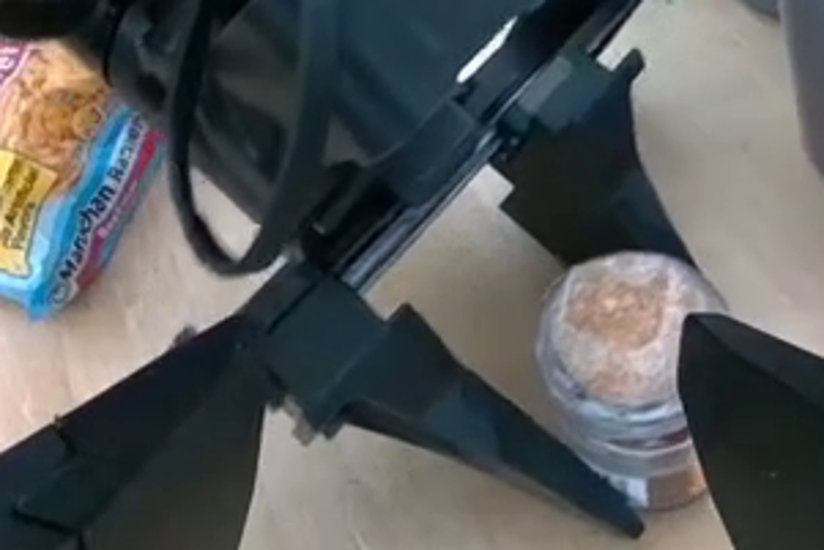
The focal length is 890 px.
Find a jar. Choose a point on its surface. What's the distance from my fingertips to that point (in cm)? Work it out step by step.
Where the fingertips would meet: pixel (470, 347), depth: about 10.9 cm
Jar: pixel (620, 302), depth: about 17.0 cm
Forward = object depth - fingertip depth = 17.0 - 10.9 = 6.1 cm
Right of the fingertips: about 3.5 cm
Down from the fingertips: about 0.2 cm
Straight-line distance = sqrt(forward^2 + right^2 + down^2) = sqrt(6.1^2 + 3.5^2 + 0.2^2) = 7.0 cm
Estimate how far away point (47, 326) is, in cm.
29.8
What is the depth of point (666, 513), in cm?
19.9
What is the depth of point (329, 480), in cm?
23.3
